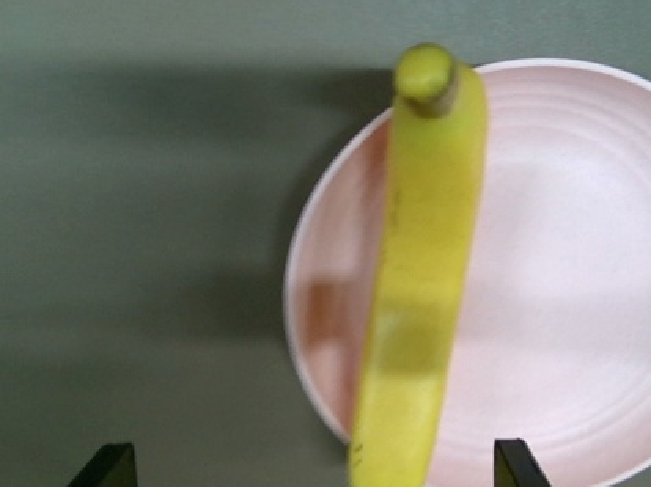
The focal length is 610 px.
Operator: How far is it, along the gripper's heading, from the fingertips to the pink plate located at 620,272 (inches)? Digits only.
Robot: 4.1
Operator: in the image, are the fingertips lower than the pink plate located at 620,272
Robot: yes
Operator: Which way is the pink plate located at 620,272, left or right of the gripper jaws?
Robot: right
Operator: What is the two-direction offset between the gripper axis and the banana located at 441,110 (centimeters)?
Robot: right 3.6, then up 9.3
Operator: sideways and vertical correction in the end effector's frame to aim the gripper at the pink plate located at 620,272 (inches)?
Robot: right 5.0, then up 1.2
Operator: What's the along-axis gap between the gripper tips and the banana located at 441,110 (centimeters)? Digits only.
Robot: 2.3
